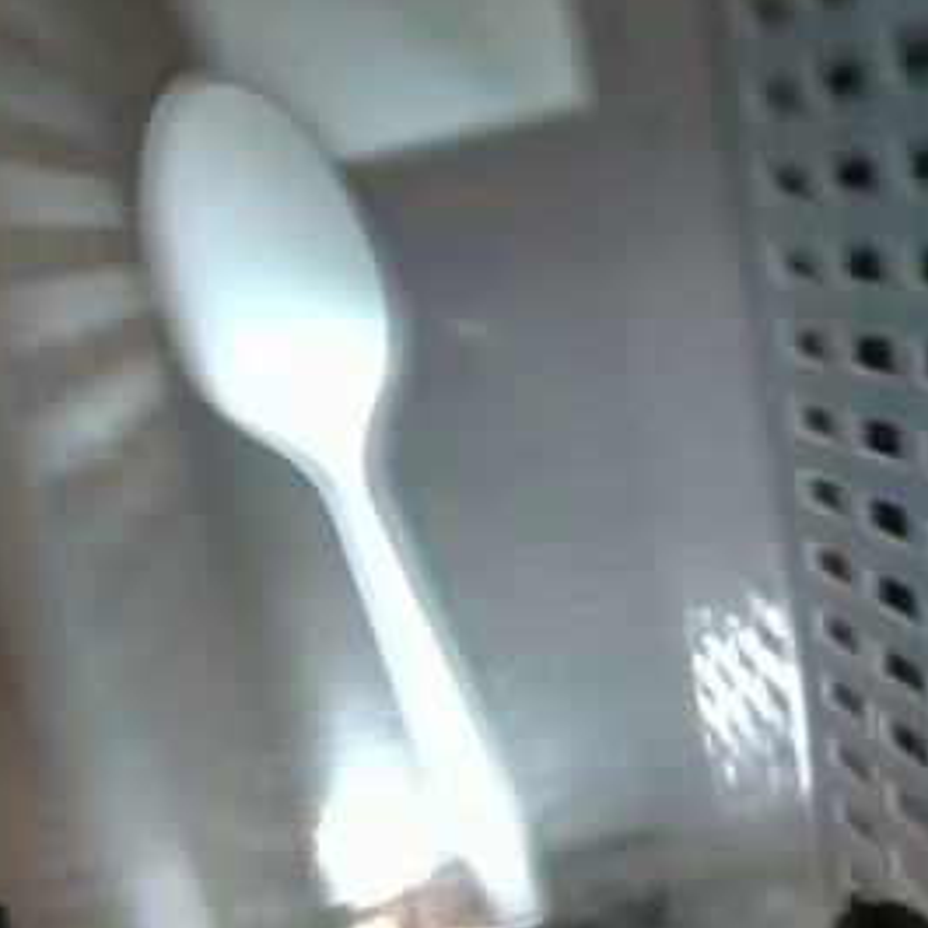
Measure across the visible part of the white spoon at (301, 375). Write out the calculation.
Real size ≈ 15.1 cm
Endpoints: (203, 81), (462, 859)
Apparent size = √((462 − 203)² + (859 − 81)²) = 820 px
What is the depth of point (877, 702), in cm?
20.2
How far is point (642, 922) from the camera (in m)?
0.239
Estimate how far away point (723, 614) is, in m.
0.222
